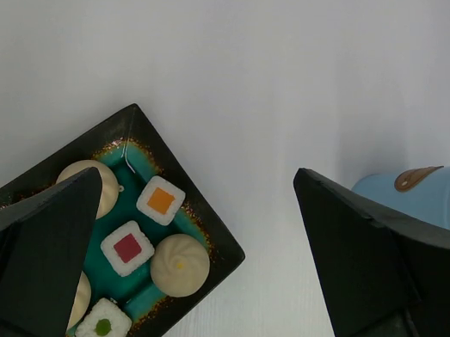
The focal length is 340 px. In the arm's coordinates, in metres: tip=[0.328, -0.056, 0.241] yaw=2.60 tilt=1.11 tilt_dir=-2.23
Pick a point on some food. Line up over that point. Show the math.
Food: at (181, 263)
Where the gripper would land: (155, 198)
Gap right in the picture ≈ 0.026 m
Gap up in the picture ≈ -0.061 m
Picture right, in the arm's axes = (cos(yaw), sin(yaw)) = (cos(2.60), sin(2.60)) = (-0.857, 0.516)
Picture up, in the arm's axes = (-sin(yaw), cos(yaw)) = (-0.516, -0.857)
Move = gap right × picture right + gap up × picture up = 0.026 × (-0.857, 0.516) + (-0.061) × (-0.516, -0.857) = (0.009, 0.066) m
Goal = tip + move = (0.328, -0.056) + (0.009, 0.066) = (0.337, 0.010) m
Distance to move = √(0.009² + 0.066²) = 0.067 m
Lined up to begin with (within 0.02 m)? 0.067 ≥ 0.02, so no
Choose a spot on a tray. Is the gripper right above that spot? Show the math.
Tray: at (126, 143)
Where the gripper would land: (155, 198)
Gap right in the picture ≈ -0.031 m
Gap up in the picture ≈ 0.058 m
Picture right, in the arm's axes = (cos(yaw), sin(yaw)) = (cos(2.60), sin(2.60)) = (-0.857, 0.516)
Picture up, in the arm's axes = (-sin(yaw), cos(yaw)) = (-0.516, -0.857)
Move = gap right × picture right + gap up × picture up = -0.031 × (-0.857, 0.516) + 0.058 × (-0.516, -0.857) = (-0.003, -0.066) m
Goal = tip + move = (0.328, -0.056) + (-0.003, -0.066) = (0.325, -0.122) m
Distance to move = √((-0.003)² + (-0.066)²) = 0.066 m
Lined up (within 0.02 m)? 0.066 ≥ 0.02, so no
